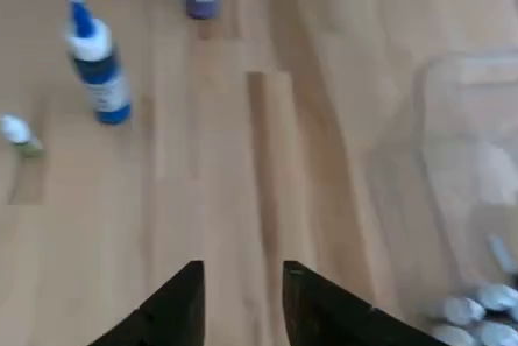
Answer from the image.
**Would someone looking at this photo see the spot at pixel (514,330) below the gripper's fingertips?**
Yes.

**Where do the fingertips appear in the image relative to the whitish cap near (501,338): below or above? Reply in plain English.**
In the image, the fingertips are above the whitish cap near (501,338).

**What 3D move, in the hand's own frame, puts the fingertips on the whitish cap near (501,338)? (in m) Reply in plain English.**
The TCP reaches the whitish cap near (501,338) after a tool-frame translation of 0.188 m right, 0.116 m down and 0.115 m forward.

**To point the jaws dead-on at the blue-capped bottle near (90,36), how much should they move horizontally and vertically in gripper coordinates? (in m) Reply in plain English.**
The in-plane displacement from the gripper axis to the blue-capped bottle near (90,36) amounts to 0.095 m left and 0.078 m up.

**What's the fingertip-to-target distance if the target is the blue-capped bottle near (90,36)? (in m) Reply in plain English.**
The distance from the fingertips to the blue-capped bottle near (90,36) is 0.227 m.

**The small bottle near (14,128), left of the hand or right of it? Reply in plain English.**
Aligning the TCP with the small bottle near (14,128) requires a shift to the left.

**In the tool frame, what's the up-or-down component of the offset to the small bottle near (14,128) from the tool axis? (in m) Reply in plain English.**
To line the gripper up with the small bottle near (14,128) in its own frame, it must move 0.013 m up.

